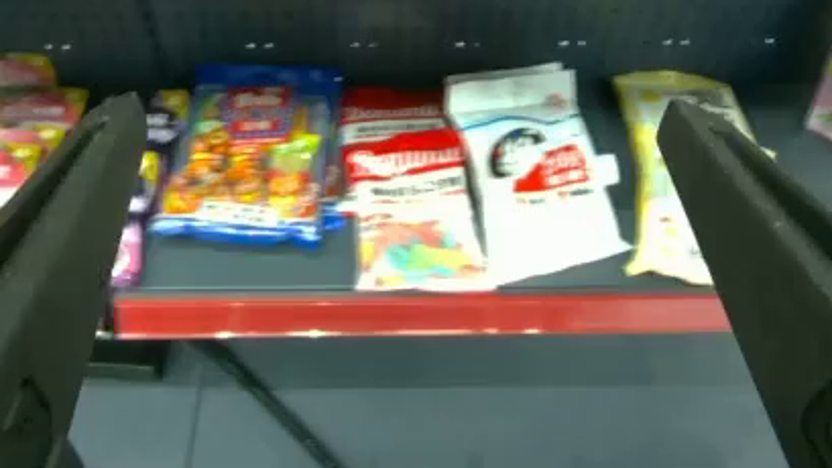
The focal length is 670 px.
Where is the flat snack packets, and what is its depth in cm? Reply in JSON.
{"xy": [241, 155], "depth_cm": 68.4}
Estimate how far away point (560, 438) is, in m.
0.91
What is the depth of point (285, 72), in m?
0.77
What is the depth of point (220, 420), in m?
0.92
